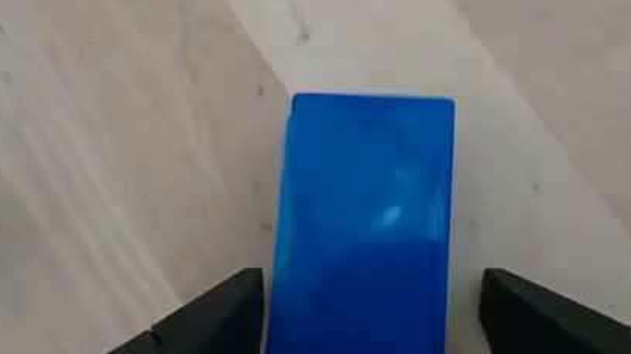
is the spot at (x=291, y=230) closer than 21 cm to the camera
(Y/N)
Y

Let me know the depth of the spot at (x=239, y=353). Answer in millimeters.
Approx. 84 mm

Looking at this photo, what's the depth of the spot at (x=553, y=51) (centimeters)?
Approx. 11.8 cm

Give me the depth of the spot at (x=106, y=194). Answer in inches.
Approx. 4.8 in

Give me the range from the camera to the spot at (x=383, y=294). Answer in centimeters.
Approx. 8.5 cm

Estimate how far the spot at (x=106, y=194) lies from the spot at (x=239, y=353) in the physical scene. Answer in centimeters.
Approx. 5.9 cm

